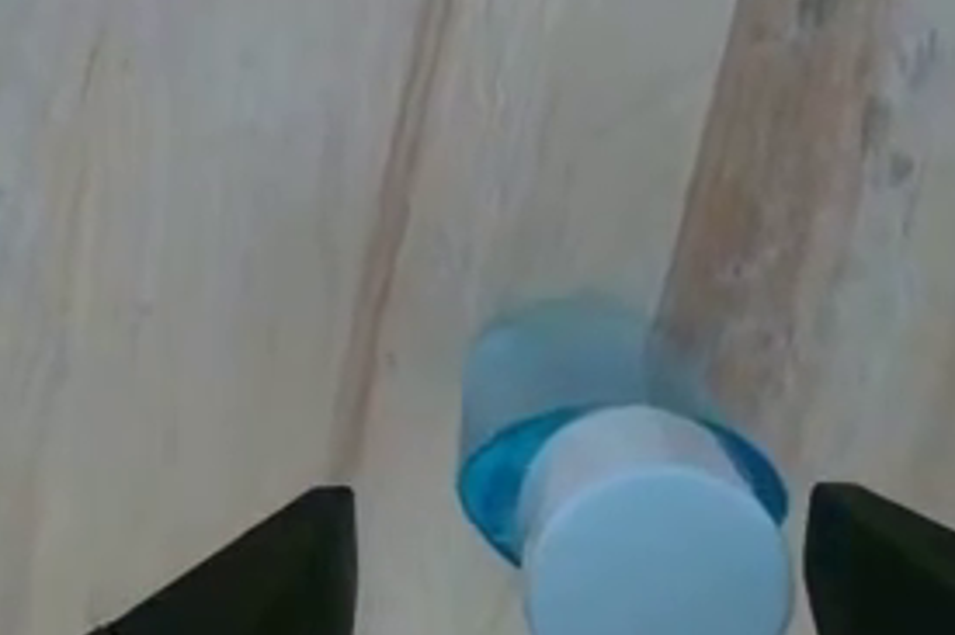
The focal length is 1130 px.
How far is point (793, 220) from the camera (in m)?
0.175
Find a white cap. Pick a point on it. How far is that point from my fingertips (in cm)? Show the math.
Where the fingertips would meet: pixel (575, 523), depth: about 11.0 cm
White cap: pixel (658, 574), depth: about 9.5 cm
Forward = object depth - fingertip depth = 9.5 - 11.0 = -1.5 cm
Right of the fingertips: about 0.6 cm
Down from the fingertips: about 0.2 cm
Straight-line distance = sqrt(forward^2 + right^2 + down^2) = sqrt((-1.5)^2 + 0.6^2 + 0.2^2) = 1.6 cm
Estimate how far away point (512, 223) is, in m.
0.176
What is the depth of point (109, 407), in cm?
18.3
